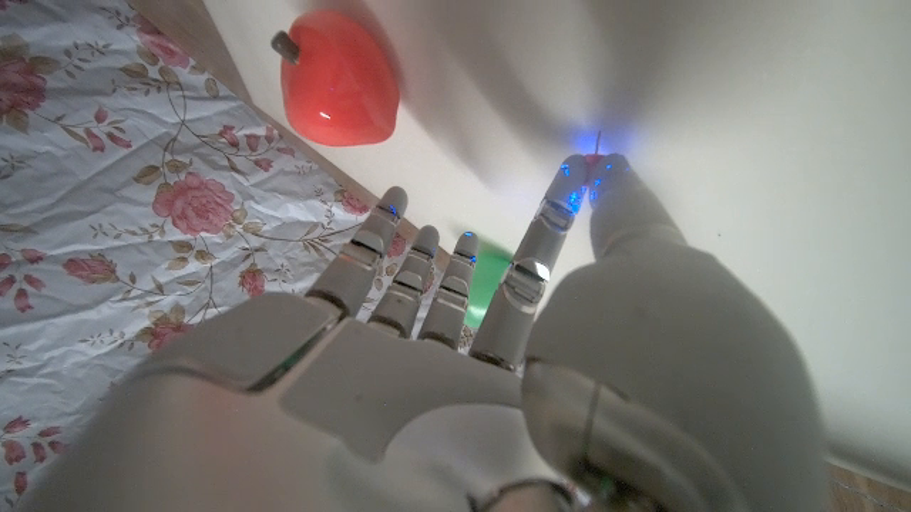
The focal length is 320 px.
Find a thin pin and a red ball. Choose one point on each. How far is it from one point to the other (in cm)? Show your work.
Thin pin: at (598, 140), depth: about 13.5 cm
Red ball: at (339, 97), depth: about 14.7 cm
Offset across the image: about 11.6 cm
Depth offset = 14.7 - 13.5 = 1.2 cm
Distance = sqrt(offset across the image^2 + depth offset^2) = sqrt(11.6^2 + 1.2^2) = 11.7 cm
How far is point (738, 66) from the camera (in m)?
0.089
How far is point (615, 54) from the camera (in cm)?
10.4
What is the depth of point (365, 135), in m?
0.166
